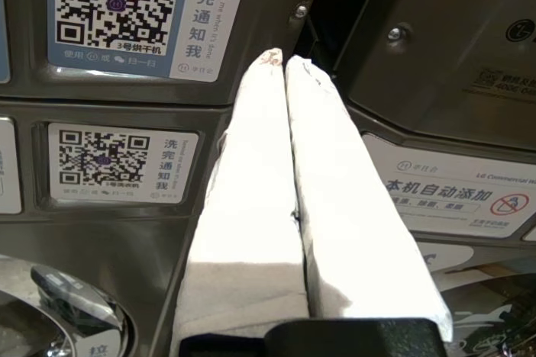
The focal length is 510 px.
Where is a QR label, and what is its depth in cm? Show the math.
Location: (124, 165)
Opposite edges: (51, 161), (188, 171)
Apparent size = sqrt((188 - 51)^2 + (171 - 161)^2) = 137 px
Actual size ≈ 9.7 cm
Depth = focal length * actual size / apparent size = 510 * 9.7 / 137 = 36.1 cm
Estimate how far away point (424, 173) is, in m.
0.40
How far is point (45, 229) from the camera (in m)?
0.40
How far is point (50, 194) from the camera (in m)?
0.37
